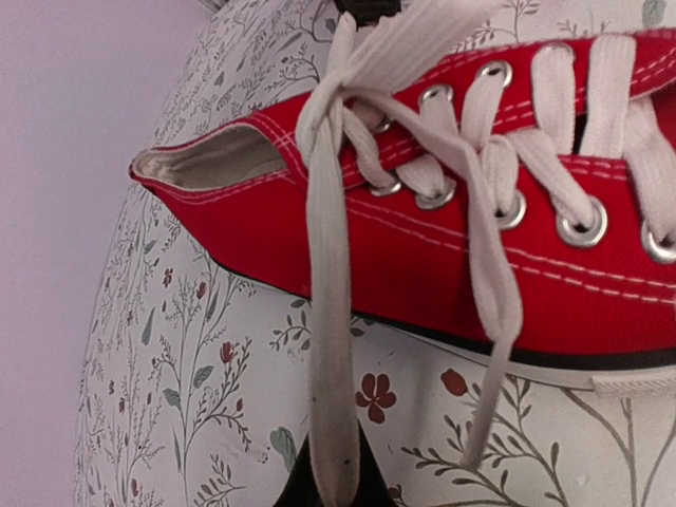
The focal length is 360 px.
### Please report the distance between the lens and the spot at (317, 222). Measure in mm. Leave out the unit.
74

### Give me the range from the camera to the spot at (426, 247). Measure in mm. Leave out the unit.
70

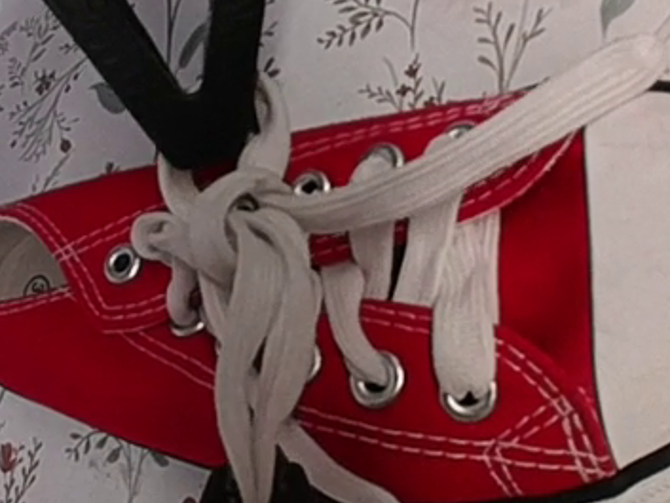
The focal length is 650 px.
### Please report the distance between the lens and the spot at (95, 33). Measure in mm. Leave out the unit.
105

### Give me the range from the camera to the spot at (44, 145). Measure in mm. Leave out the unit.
260

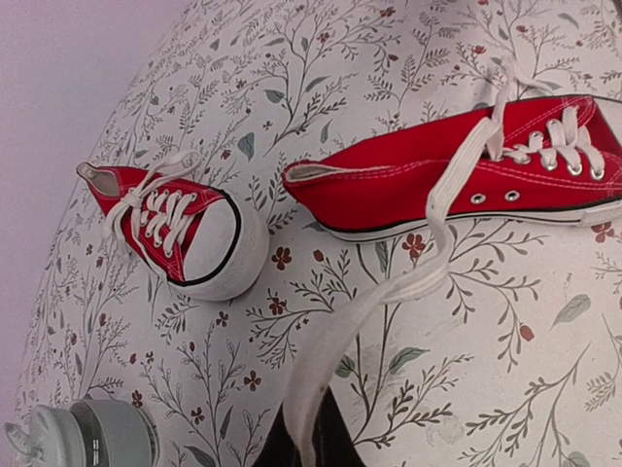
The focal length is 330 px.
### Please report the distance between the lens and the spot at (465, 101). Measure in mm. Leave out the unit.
225

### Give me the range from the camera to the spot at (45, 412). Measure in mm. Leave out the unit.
166

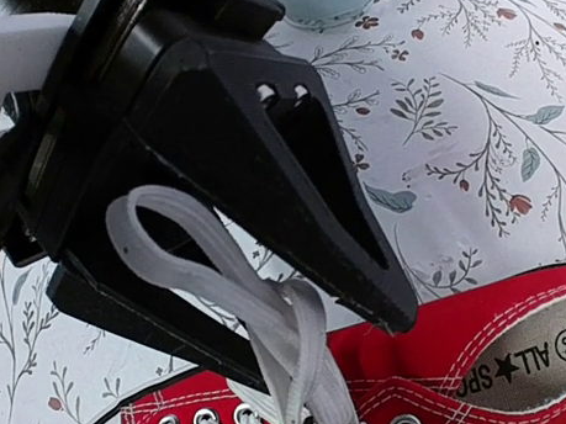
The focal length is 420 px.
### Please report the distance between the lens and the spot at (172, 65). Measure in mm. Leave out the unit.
71

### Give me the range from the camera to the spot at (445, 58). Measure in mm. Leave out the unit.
244

